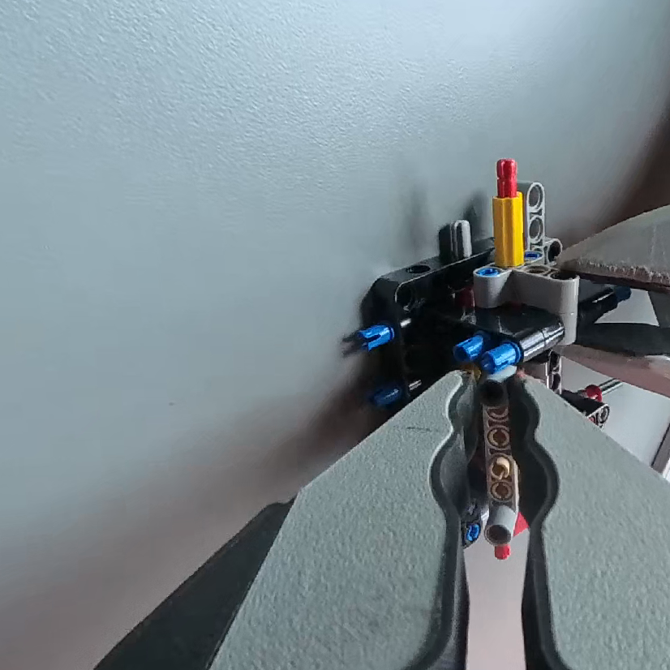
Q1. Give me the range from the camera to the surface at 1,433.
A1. In camera coordinates, the surface at 1,433 has a depth of 123 millimetres.

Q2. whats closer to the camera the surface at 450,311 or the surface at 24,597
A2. Of the two, the surface at 450,311 and the surface at 24,597, the one nearest the camera is the surface at 24,597.

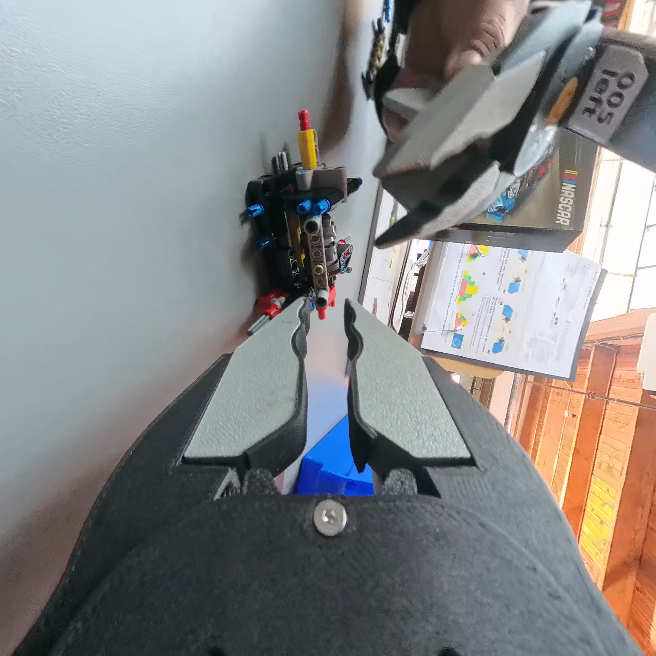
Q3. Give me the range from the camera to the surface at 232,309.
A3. In camera coordinates, the surface at 232,309 has a depth of 142 millimetres.

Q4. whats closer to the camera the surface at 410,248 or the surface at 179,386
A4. Of the two, the surface at 410,248 and the surface at 179,386, the one nearest the camera is the surface at 179,386.

